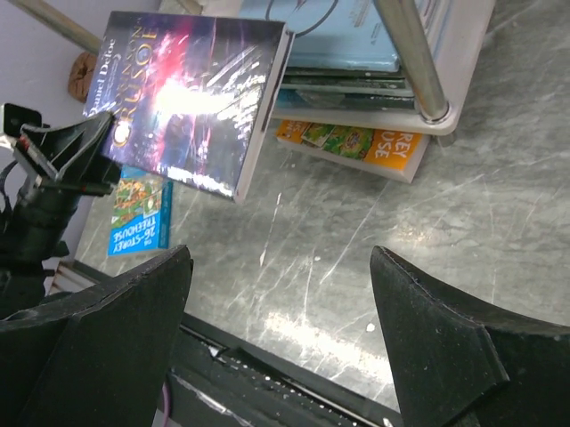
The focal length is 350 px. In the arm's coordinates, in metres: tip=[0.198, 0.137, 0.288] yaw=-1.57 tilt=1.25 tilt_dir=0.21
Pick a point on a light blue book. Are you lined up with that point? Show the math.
Light blue book: at (341, 35)
Spot straight below the gripper: (428, 298)
Gap right in the picture ~ -0.013 m
Gap up in the picture ~ 0.223 m
Picture right, in the arm's axes = (cos(yaw), sin(yaw)) = (cos(-1.57), sin(-1.57)) = (0.001, -1.000)
Picture up, in the arm's axes = (-sin(yaw), cos(yaw)) = (1.000, 0.001)
Move = gap right * picture right + gap up * picture up = -0.013 * (0.001, -1.000) + 0.223 * (1.000, 0.001) = (0.223, 0.013) m
New position = tip + move = (0.198, 0.137) + (0.223, 0.013) = (0.421, 0.150) m
Length of the move = sqrt(0.223**2 + 0.013**2) = 0.223 m
Lined up (within 0.02 m)? 0.223 >= 0.02, so no
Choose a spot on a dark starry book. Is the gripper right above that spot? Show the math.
Dark starry book: at (189, 84)
Spot straight below the gripper: (428, 298)
Gap right in the picture ~ -0.135 m
Gap up in the picture ~ 0.178 m
Picture right, in the arm's axes = (cos(yaw), sin(yaw)) = (cos(-1.57), sin(-1.57)) = (0.001, -1.000)
Picture up, in the arm's axes = (-sin(yaw), cos(yaw)) = (1.000, 0.001)
Move = gap right * picture right + gap up * picture up = -0.135 * (0.001, -1.000) + 0.178 * (1.000, 0.001) = (0.178, 0.135) m
New position = tip + move = (0.198, 0.137) + (0.178, 0.135) = (0.376, 0.272) m
Length of the move = sqrt(0.178**2 + 0.135**2) = 0.223 m
Lined up (within 0.02 m)? 0.223 >= 0.02, so no
